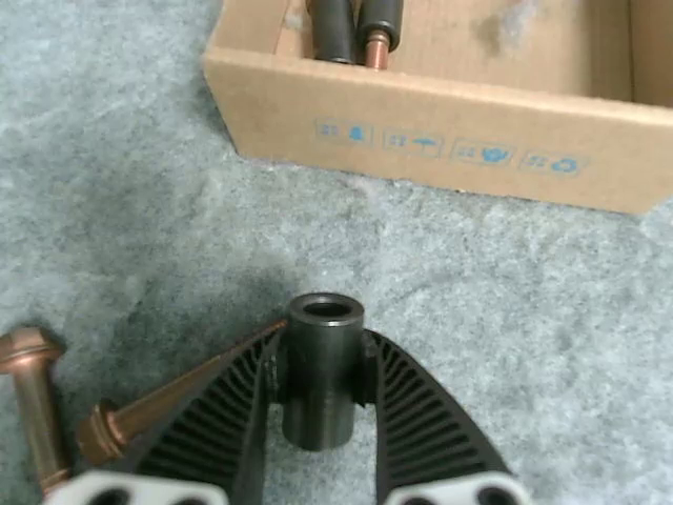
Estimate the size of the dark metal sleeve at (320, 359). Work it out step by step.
True span ≈ 3.9 cm
Endpoints: (315, 449), (325, 293)
Span in pixels = √((325 − 315)² + (449 − 293)²) = 156 px
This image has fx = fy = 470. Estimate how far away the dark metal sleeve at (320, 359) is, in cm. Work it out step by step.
Depth = focal length × true span ÷ span in pixels = 470 × 3.9 ÷ 156 = 11.8 cm
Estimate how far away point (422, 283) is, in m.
0.162
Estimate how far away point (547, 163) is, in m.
0.150
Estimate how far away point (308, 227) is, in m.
0.170
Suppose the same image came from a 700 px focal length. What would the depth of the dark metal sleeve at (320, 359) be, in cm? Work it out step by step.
Depth = focal length × true span ÷ span in pixels = 700 × 3.9 ÷ 156 = 17.5 cm
